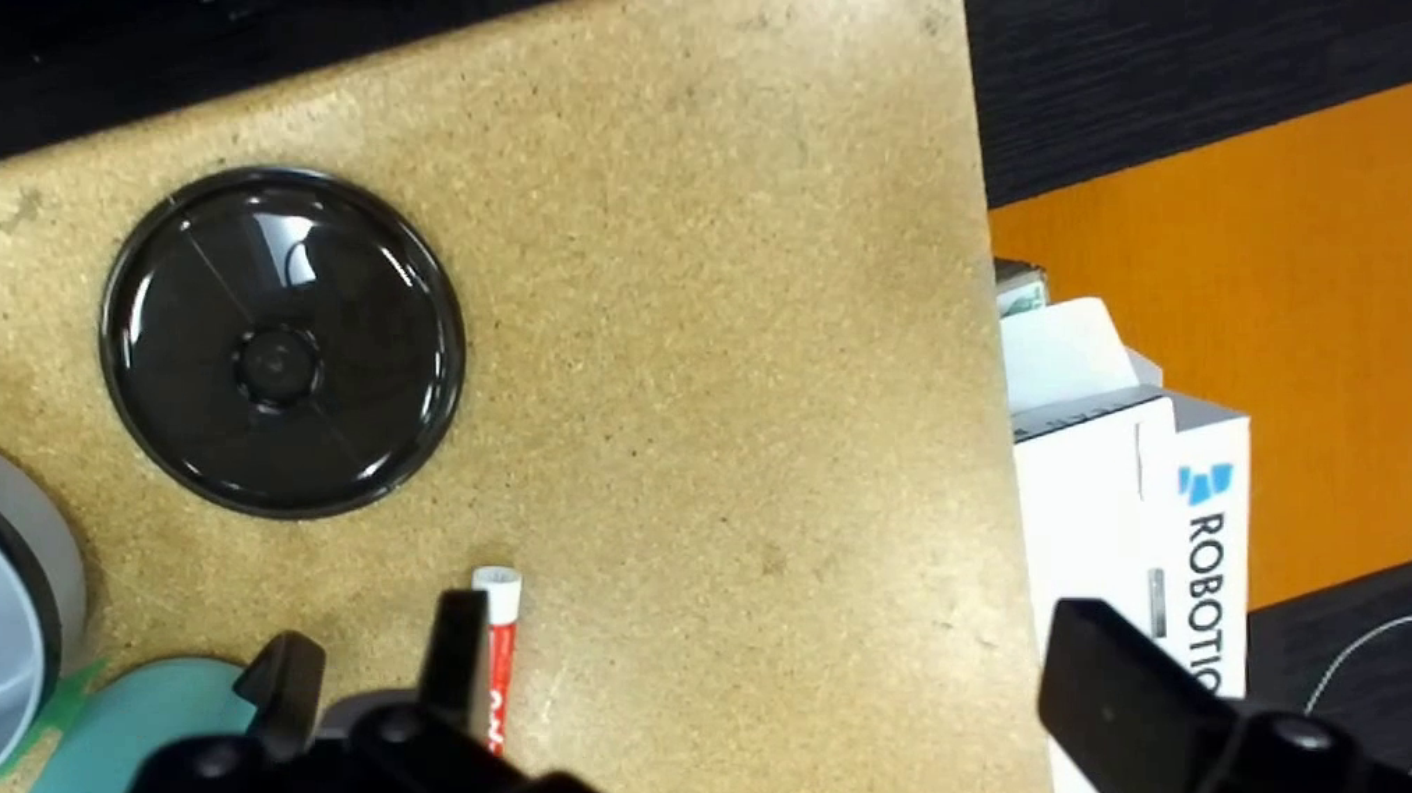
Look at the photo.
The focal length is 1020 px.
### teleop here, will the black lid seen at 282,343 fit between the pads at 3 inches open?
no

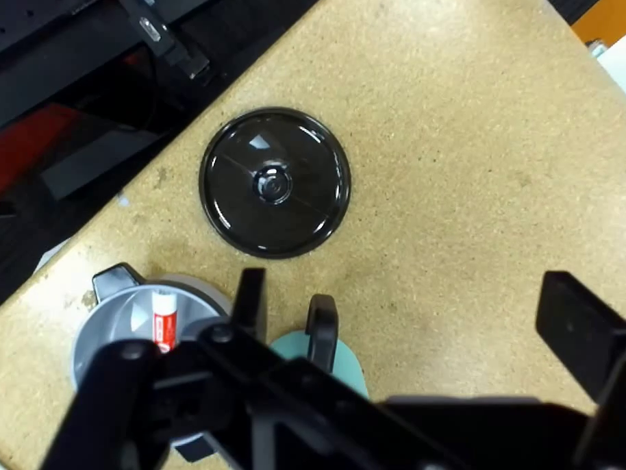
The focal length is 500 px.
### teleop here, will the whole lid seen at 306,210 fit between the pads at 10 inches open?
yes

